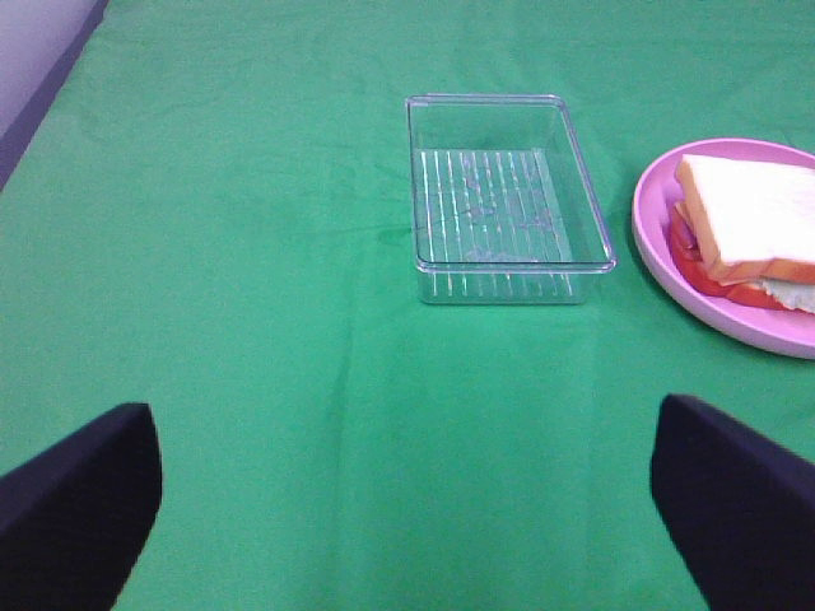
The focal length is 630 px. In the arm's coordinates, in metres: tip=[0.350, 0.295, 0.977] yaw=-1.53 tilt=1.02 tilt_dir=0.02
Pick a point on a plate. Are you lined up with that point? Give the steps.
Plate: at (777, 331)
Going straight down, the gripper lands: below the picture
Error right in the picture ≈ 0.271 m
Error up in the picture ≈ 0.189 m
Picture right, in the arm's axes = (cos(yaw), sin(yaw)) = (cos(-1.53), sin(-1.53)) = (0.041, -0.999)
Picture up, in the arm's axes = (-sin(yaw), cos(yaw)) = (0.999, 0.041)
Move = error right × picture right + error up × picture up = 0.271 × (0.041, -0.999) + 0.189 × (0.999, 0.041) = (0.200, -0.263) m
Goal = tip + move = (0.350, 0.295) + (0.200, -0.263) = (0.550, 0.032) m
Distance to move = √(0.200² + (-0.263)²) = 0.330 m
Lined up (within 0.02 m)? 0.330 ≥ 0.02, so no
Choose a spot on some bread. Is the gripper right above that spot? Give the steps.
Bread: at (748, 209)
Going straight down, the gripper lands: below the picture
Error right in the picture ≈ 0.258 m
Error up in the picture ≈ 0.268 m
Picture right, in the arm's axes = (cos(yaw), sin(yaw)) = (cos(-1.53), sin(-1.53)) = (0.041, -0.999)
Picture up, in the arm's axes = (-sin(yaw), cos(yaw)) = (0.999, 0.041)
Move = error right × picture right + error up × picture up = 0.258 × (0.041, -0.999) + 0.268 × (0.999, 0.041) = (0.278, -0.247) m
Goal = tip + move = (0.350, 0.295) + (0.278, -0.247) = (0.628, 0.048) m
Distance to move = √(0.278² + (-0.247)²) = 0.372 m
Lined up (within 0.02 m)? 0.372 ≥ 0.02, so no
